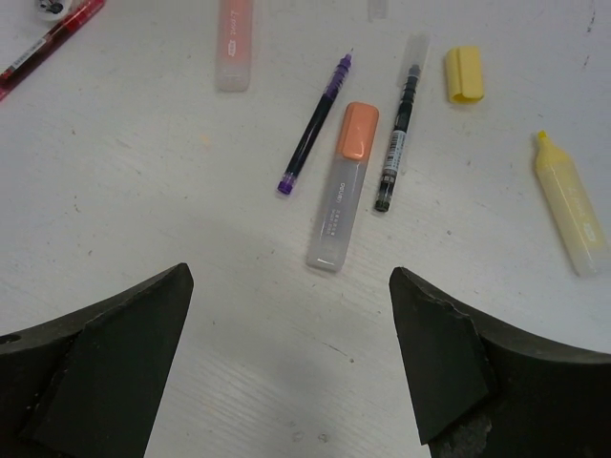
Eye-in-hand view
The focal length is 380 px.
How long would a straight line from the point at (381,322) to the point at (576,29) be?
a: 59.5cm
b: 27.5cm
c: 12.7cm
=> b
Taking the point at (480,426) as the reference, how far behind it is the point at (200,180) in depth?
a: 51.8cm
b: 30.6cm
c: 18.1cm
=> c
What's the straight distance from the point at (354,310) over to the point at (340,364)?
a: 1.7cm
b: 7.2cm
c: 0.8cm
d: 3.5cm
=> d
